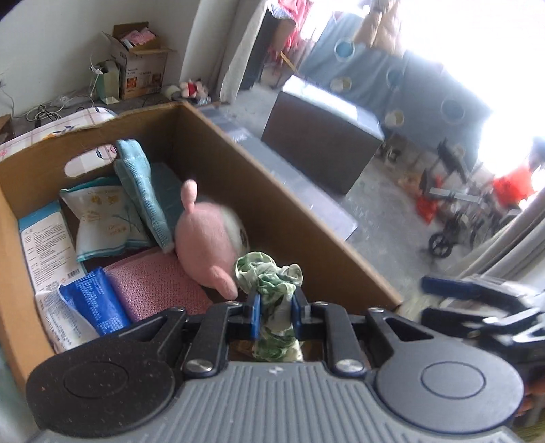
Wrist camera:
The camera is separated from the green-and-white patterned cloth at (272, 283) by 13.9 cm.
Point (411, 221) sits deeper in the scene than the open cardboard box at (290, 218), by 121.2 cm.
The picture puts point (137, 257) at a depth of 23.2 cm.
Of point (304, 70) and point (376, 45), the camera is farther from point (304, 70).
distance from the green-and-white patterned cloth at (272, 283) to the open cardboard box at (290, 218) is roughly 13.8 cm
